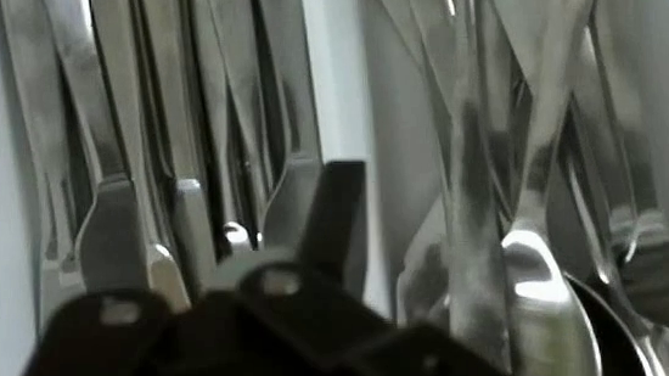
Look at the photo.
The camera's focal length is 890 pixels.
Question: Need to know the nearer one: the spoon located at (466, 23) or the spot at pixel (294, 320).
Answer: the spot at pixel (294, 320)

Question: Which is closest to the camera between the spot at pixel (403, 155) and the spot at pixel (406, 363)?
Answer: the spot at pixel (406, 363)

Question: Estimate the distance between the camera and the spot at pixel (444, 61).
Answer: about 27.5 cm

